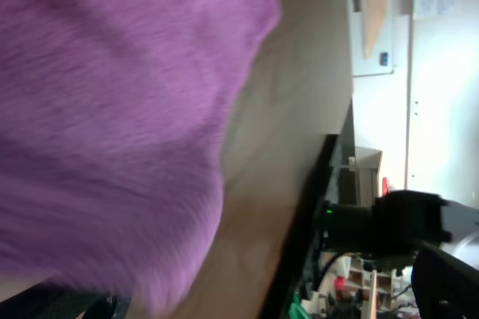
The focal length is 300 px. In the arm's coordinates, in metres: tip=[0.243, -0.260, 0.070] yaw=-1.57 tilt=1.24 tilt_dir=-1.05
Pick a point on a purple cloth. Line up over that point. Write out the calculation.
Purple cloth: pixel (111, 62)
Spot straight below the gripper: (92, 233)
Error right in the image ≈ 0.008 m
Error up in the image ≈ 0.075 m
Image right, in the arm's axes = (cos(yaw), sin(yaw)) = (cos(-1.57), sin(-1.57)) = (0.001, -1.000)
Image up, in the arm's axes = (-sin(yaw), cos(yaw)) = (1.000, 0.001)
Move = error right × image right + error up × image up = 0.008 × (0.001, -1.000) + 0.075 × (1.000, 0.001) = (0.075, -0.008) m
Target = tip + move = (0.243, -0.260) + (0.075, -0.008) = (0.318, -0.268) m
Distance to move = √(0.075² + (-0.008)²) = 0.075 m
Lined up before the move (within 0.02 m)? 0.075 ≥ 0.02, so no
